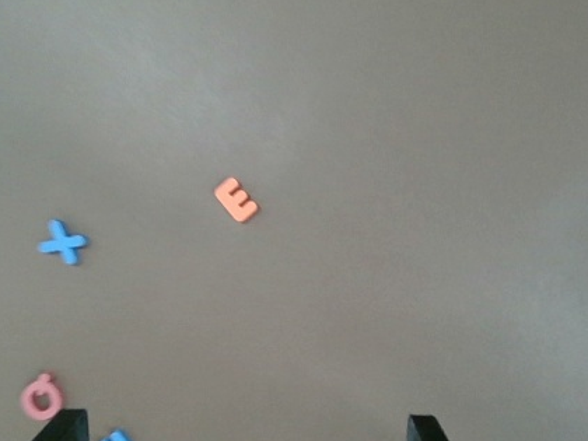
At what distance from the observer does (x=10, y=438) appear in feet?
1.459

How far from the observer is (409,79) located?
16.55 inches

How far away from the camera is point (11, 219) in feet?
1.455

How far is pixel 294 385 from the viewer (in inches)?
16.82

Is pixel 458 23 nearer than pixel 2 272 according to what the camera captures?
Yes

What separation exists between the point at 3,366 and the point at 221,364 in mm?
187

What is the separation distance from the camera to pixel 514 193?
41.5cm

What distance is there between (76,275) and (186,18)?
225 millimetres

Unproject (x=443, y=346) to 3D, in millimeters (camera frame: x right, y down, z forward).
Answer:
(115, 98, 419)

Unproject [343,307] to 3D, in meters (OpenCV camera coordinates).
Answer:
(0.039, 0.068, 0.424)

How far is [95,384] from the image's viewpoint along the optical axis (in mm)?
439

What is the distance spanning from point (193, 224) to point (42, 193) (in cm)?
13.0

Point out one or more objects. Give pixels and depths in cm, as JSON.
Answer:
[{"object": "pink letter", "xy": [42, 395], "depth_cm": 43.8}]

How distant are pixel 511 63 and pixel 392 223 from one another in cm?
15.0

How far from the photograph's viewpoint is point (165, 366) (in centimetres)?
43.5

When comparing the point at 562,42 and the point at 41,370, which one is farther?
the point at 41,370

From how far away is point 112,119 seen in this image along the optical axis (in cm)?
43.7
